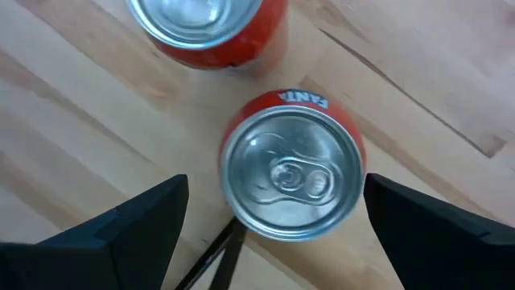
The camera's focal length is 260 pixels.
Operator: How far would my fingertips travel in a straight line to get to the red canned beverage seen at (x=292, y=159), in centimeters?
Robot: about 1.8 centimeters
